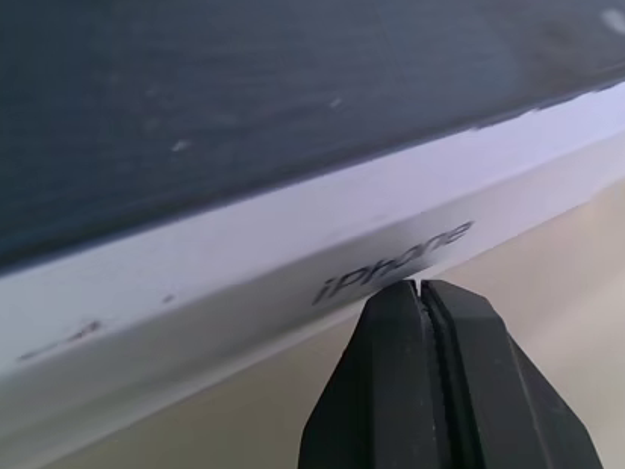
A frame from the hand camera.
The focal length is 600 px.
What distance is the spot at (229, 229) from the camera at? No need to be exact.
7 centimetres or so.
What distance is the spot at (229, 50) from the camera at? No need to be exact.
8 centimetres or so.
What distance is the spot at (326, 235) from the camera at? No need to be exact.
7 centimetres or so.
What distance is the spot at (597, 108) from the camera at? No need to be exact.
10 centimetres or so.
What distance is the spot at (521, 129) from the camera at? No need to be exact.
9 centimetres or so.
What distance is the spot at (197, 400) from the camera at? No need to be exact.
9 centimetres or so.
